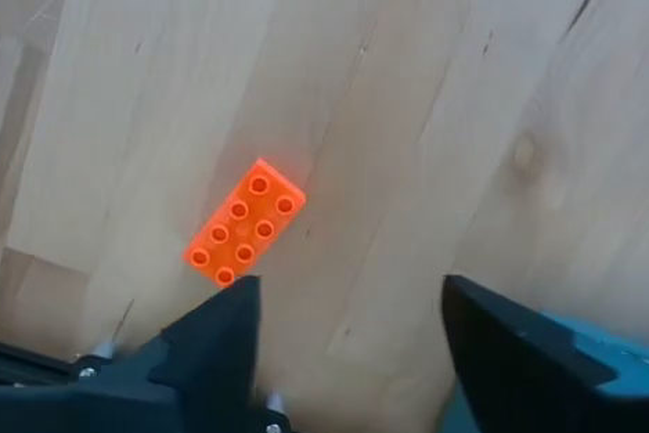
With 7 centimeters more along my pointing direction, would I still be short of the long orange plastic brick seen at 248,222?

yes

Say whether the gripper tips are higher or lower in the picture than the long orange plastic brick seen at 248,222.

lower

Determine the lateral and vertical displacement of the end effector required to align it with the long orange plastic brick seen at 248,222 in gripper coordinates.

0.039 meters to the left; 0.024 meters down

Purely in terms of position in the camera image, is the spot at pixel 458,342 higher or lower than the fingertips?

lower

